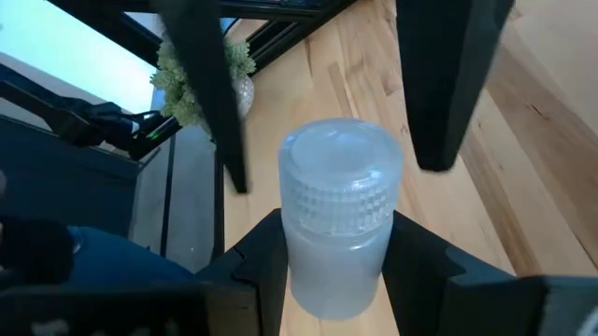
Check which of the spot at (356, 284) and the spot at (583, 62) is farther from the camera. The spot at (583, 62).
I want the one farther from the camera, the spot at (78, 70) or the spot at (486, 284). The spot at (78, 70).
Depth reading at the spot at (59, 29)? ~92.0 inches.
